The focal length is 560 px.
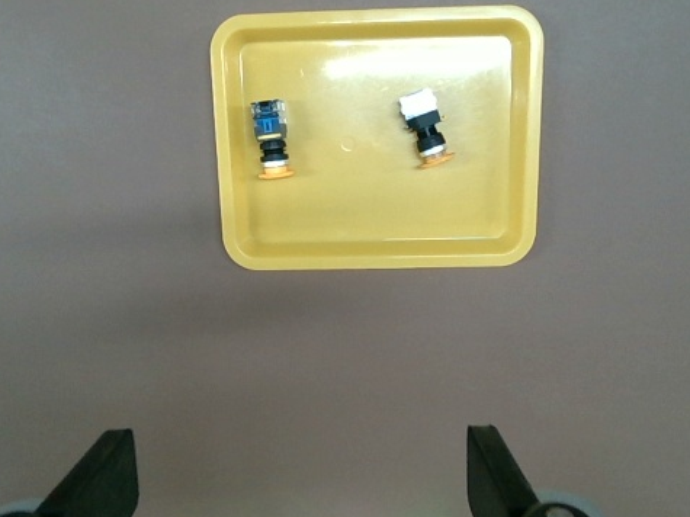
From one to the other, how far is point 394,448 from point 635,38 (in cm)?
52.4

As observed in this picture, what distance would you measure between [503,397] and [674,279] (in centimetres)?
23.1

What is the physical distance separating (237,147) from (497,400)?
413 millimetres

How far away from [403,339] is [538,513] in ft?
1.78

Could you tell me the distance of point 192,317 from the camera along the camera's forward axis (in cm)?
65.4

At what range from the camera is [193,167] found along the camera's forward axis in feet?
2.01

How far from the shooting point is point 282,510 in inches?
28.04

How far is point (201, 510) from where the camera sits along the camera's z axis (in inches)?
28.24

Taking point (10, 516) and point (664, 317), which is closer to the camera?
point (10, 516)

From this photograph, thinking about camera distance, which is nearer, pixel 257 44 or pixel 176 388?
pixel 257 44

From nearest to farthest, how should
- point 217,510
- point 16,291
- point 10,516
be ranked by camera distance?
point 10,516
point 16,291
point 217,510

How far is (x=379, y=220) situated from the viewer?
621 millimetres

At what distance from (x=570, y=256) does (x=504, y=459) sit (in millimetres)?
535

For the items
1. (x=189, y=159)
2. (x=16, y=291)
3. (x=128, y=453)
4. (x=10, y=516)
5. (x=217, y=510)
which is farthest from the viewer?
(x=217, y=510)

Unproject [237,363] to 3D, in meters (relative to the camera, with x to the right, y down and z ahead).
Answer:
(-0.127, 0.123, 0.666)

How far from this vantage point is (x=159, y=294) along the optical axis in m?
0.65

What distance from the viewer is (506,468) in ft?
0.41

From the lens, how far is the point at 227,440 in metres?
0.69

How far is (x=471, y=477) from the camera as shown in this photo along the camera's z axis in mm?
151

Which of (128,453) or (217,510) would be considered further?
(217,510)

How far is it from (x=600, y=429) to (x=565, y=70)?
413 millimetres

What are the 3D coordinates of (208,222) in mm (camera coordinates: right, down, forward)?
(-153, -40, 627)

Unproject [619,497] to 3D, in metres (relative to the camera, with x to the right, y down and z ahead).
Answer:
(0.331, 0.288, 0.690)
